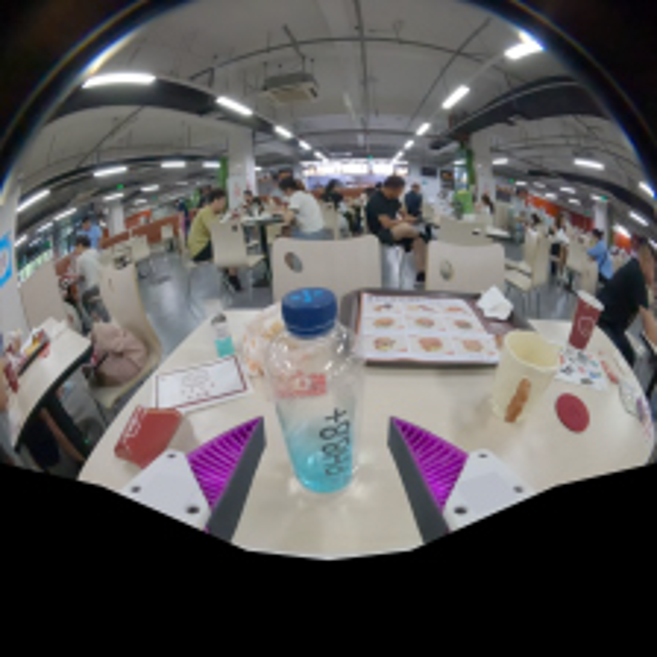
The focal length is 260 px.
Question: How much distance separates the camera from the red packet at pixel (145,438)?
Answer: It's roughly 0.236 m from the lens.

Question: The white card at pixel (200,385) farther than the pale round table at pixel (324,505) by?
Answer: That's about 0.159 m.

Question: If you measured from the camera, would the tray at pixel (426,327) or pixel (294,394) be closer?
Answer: Pixel (294,394) is nearer.

